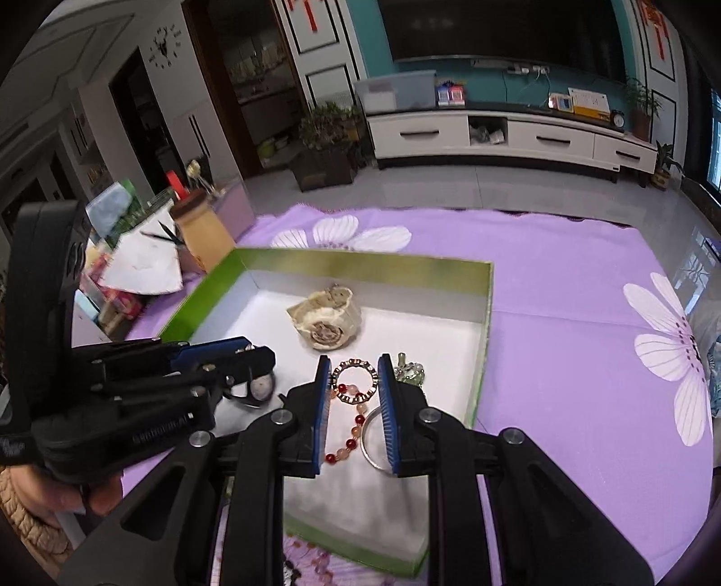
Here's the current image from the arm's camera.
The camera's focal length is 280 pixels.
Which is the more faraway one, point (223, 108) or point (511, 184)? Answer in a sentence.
My answer is point (223, 108).
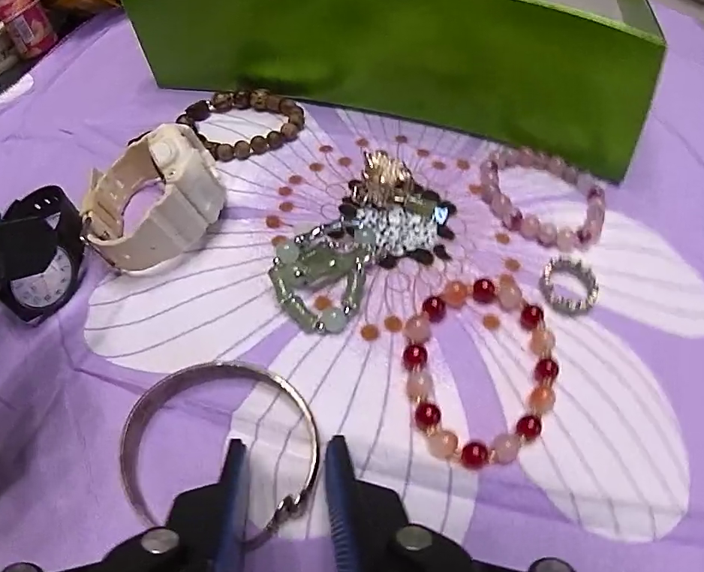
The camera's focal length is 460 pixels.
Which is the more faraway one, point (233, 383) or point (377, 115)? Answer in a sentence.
My answer is point (377, 115).
